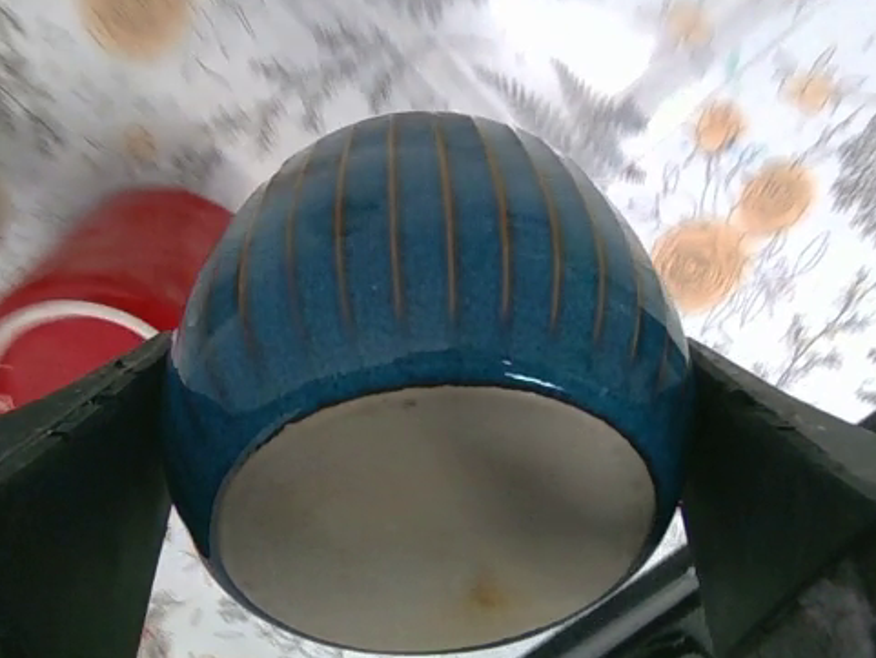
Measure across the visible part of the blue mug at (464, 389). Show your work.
Real span ~ 7.5 cm
Endpoints: (169, 350), (689, 419)
Apparent span = sqrt((689 - 169)**2 + (419 - 350)**2) = 525 px
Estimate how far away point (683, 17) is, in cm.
28.6
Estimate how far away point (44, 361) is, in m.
0.230
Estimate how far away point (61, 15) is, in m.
0.278
